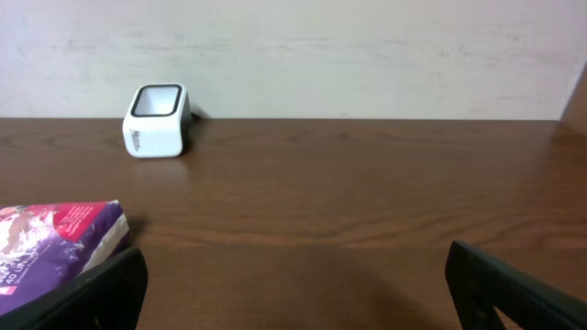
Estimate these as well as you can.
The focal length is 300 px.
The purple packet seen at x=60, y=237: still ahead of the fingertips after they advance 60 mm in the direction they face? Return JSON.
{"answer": true}
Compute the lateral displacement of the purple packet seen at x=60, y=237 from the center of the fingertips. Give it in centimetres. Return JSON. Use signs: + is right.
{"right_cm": -19.6}
